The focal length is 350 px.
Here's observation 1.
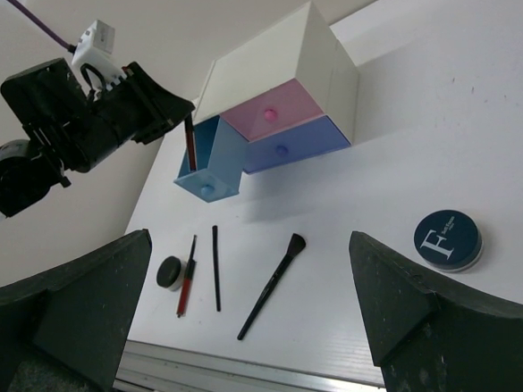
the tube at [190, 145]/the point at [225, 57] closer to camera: The tube at [190, 145].
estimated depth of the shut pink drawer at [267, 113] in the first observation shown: 522 mm.
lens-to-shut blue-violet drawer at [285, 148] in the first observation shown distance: 593 mm.
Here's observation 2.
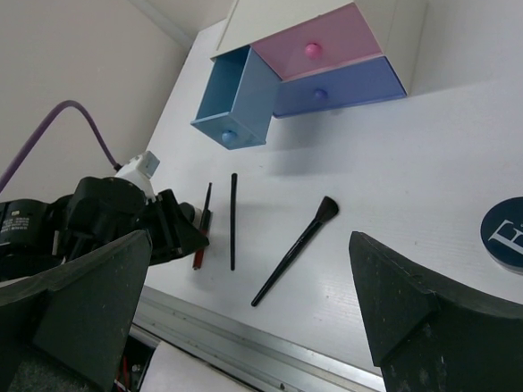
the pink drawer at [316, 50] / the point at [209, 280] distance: 363 mm.
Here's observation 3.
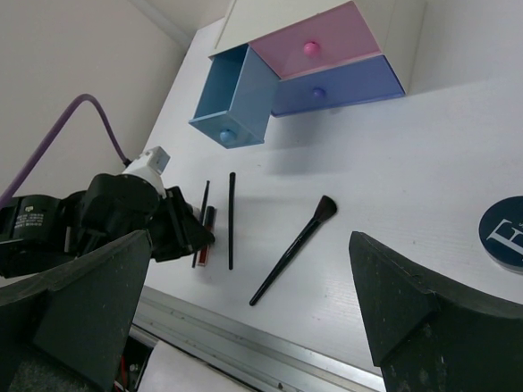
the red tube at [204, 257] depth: 565 mm.
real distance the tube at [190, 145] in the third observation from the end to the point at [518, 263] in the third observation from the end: 431 mm.
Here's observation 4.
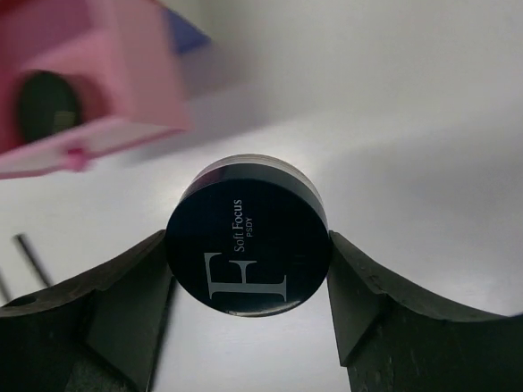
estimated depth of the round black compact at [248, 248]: 129 mm.
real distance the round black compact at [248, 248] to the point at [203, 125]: 224 mm.
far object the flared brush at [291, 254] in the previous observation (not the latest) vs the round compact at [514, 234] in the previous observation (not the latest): The flared brush.
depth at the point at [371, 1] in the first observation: 722 mm.
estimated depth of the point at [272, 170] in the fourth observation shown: 127 mm.
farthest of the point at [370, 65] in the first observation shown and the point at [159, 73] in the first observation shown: The point at [159, 73] in the first observation shown.
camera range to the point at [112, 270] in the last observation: 98 mm.
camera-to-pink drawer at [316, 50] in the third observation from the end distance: 418 mm.
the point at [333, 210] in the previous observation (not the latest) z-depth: 446 mm.
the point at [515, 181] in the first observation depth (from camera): 374 mm.
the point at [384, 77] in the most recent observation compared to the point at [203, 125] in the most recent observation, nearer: The point at [384, 77] in the most recent observation.
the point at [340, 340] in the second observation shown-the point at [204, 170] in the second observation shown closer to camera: The point at [340, 340] in the second observation shown.
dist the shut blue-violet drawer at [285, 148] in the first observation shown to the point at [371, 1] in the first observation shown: 397 mm.
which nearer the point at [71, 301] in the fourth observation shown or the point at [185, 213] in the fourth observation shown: The point at [71, 301] in the fourth observation shown.
